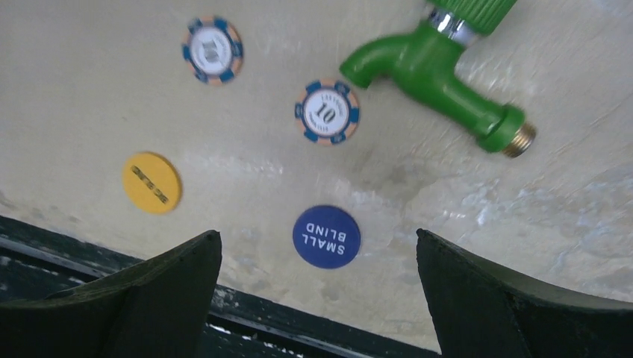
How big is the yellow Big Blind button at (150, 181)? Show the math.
Real size ~ 4.8 cm
Endpoints: (133, 155), (170, 210)
Size in the image = sqrt((170 - 133)**2 + (210 - 155)**2) = 66 px
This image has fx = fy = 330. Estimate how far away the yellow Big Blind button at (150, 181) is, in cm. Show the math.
Distance = focal length * real size / size in the image = 330 * 4.8 / 66 = 24.0 cm
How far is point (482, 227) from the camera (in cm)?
20.6
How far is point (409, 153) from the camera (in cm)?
20.0
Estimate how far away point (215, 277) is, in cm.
13.8
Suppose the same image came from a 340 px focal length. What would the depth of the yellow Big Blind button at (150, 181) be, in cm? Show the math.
Distance = focal length * real size / size in the image = 340 * 4.8 / 66 = 24.7 cm
